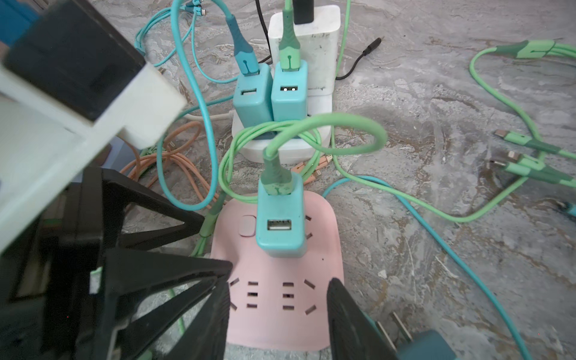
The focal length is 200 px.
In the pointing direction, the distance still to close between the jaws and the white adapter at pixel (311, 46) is 12 centimetres.
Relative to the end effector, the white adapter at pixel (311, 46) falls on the right.
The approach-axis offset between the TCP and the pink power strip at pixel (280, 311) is 2 centimetres.
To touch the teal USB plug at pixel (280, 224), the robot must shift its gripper 0 centimetres right, 2 centimetres up and 2 centimetres forward.
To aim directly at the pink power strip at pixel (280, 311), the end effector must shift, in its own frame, down.
